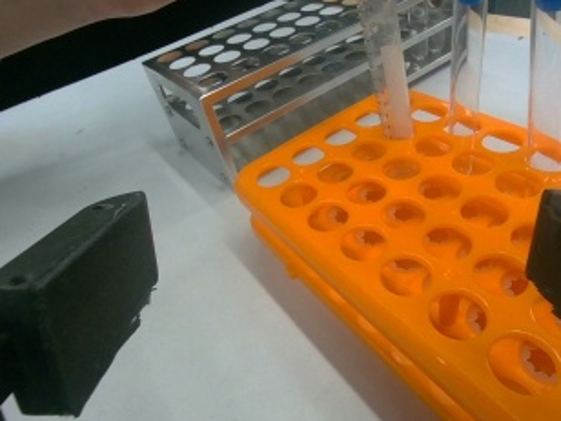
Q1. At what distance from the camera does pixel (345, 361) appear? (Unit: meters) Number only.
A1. 0.172

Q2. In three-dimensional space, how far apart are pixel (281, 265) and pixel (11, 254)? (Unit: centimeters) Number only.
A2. 19.5

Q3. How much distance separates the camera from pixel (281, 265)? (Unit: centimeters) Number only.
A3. 22.1

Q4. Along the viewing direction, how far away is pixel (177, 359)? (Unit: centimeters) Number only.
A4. 19.2

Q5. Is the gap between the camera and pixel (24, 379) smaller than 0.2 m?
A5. Yep.

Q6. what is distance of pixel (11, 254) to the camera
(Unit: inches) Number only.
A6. 11.2

